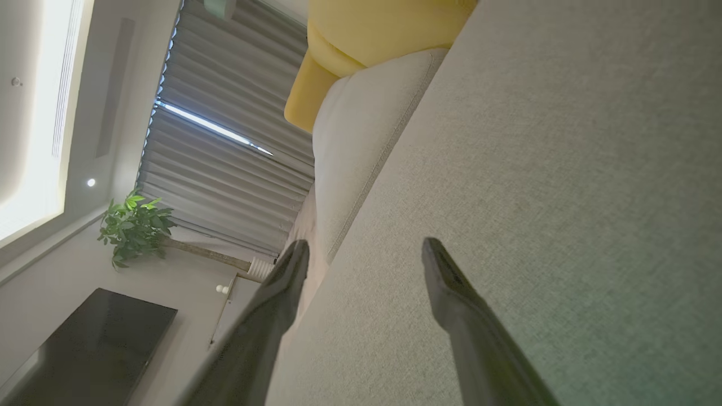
how far apart the spot at pixel <70, 257> and the spot at pixel <172, 95>
[A] 292 cm
[B] 202 cm
[C] 423 cm
[D] 611 cm
-> B
how far apart the spot at pixel <149, 225> and the spot at pixel <192, 340>
[A] 135 cm
[B] 201 cm
-> A
how far apart the spot at pixel <133, 305> and the spot at pixel <472, 385>
[A] 583 cm
[B] 325 cm
-> B
